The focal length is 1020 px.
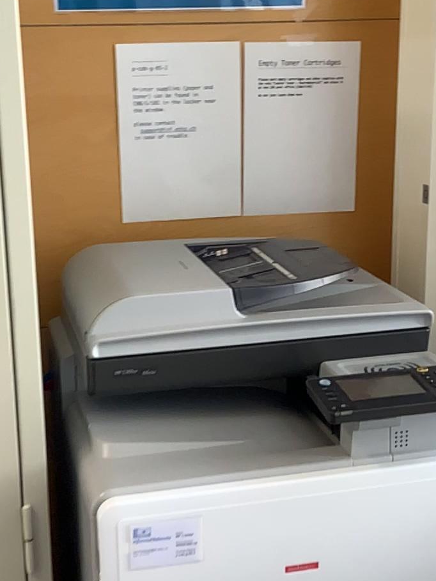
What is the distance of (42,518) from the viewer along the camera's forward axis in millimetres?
1339

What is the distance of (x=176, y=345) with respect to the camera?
1304mm

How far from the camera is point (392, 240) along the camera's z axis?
5.75 feet

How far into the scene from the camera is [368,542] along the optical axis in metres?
1.25

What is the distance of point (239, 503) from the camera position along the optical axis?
1.20 meters

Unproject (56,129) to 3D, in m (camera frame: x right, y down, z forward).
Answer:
(-0.26, -0.26, 1.66)

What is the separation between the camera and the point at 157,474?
1224 mm

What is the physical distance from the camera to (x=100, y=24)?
1638 mm

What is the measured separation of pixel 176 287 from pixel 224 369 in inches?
5.1

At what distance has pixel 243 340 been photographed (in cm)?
133

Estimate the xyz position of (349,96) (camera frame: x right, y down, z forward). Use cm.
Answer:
(23, -34, 178)

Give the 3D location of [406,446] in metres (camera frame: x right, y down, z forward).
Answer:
(0.23, 0.19, 1.26)

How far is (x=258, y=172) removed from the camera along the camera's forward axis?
1774 millimetres
